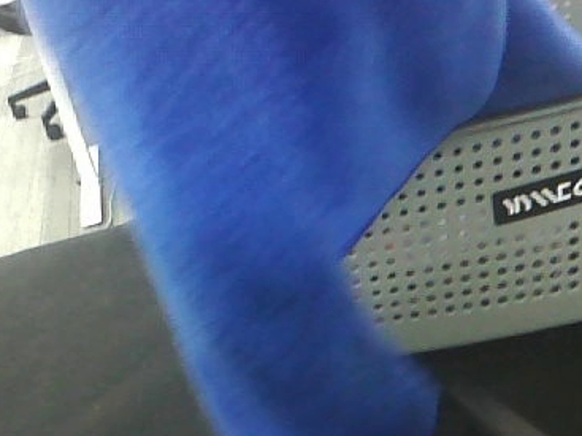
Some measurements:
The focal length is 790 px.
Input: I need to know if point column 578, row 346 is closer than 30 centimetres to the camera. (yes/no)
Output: No.
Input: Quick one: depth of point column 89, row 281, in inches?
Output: About 22.9 inches.
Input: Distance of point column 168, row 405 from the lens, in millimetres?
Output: About 468 millimetres.
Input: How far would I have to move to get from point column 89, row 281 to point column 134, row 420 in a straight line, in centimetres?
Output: About 15.3 centimetres.
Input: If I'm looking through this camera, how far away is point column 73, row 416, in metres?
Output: About 0.473 metres.
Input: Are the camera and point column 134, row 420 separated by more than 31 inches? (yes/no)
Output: No.
